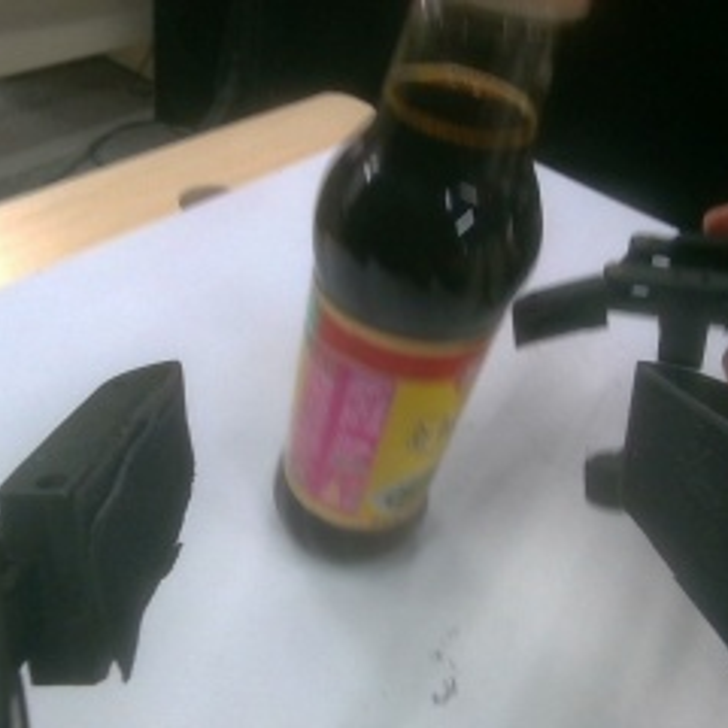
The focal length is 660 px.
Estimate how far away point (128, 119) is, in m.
1.891
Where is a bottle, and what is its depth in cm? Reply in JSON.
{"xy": [429, 216], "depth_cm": 16.9}
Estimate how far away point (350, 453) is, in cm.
22.3
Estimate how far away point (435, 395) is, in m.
0.204
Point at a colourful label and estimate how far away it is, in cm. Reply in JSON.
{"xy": [383, 386], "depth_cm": 20.0}
